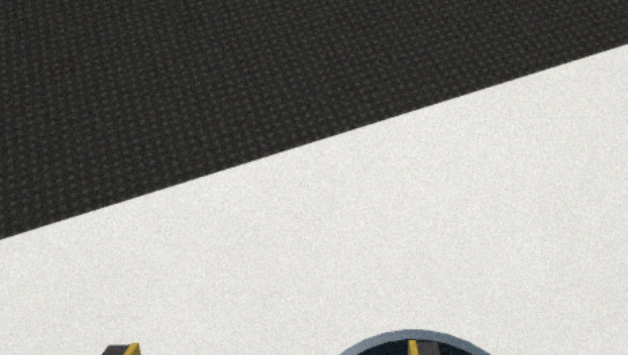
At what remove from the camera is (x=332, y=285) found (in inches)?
10.18

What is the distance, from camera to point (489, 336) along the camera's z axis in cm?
23.6

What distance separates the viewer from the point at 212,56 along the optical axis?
1.366 metres

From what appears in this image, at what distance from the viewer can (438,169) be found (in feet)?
0.962

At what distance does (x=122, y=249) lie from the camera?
0.922 feet

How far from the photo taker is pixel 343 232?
275 mm

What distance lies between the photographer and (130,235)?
28.5cm
